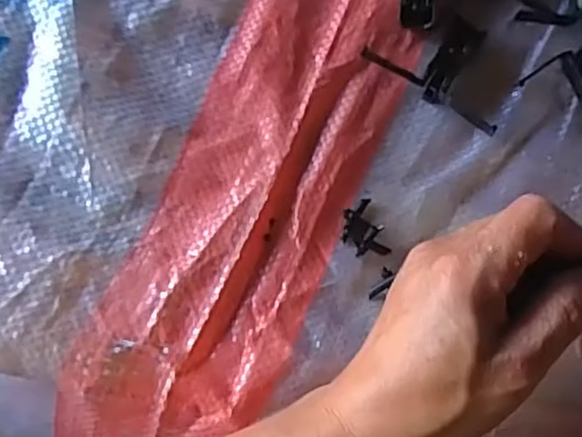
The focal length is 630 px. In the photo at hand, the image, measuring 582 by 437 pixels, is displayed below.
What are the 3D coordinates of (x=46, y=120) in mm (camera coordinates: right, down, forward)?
(-122, -46, 356)

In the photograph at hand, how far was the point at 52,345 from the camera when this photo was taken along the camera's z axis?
0.314 m

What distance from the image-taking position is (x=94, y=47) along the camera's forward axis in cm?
36.7

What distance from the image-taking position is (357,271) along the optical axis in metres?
0.337

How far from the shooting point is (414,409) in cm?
22.6

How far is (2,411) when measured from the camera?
1.107 feet

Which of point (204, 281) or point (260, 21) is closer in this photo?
point (204, 281)

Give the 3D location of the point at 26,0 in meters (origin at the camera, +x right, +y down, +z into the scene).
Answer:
(-0.133, -0.107, 0.375)

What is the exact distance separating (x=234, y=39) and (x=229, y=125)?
49 mm

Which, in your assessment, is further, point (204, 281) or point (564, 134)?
point (564, 134)

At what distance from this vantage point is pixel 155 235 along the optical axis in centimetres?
34.1

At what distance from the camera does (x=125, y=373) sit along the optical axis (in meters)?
0.315

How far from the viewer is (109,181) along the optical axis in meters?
0.349

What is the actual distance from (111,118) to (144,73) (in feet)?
0.104

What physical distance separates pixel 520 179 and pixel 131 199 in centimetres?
21.2

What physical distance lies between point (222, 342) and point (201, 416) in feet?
0.130

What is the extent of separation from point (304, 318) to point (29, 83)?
0.611 feet

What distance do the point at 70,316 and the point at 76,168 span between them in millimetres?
78

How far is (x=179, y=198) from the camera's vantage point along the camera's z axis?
346 millimetres

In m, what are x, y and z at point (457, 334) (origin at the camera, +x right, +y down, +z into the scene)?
(0.061, 0.043, 0.220)
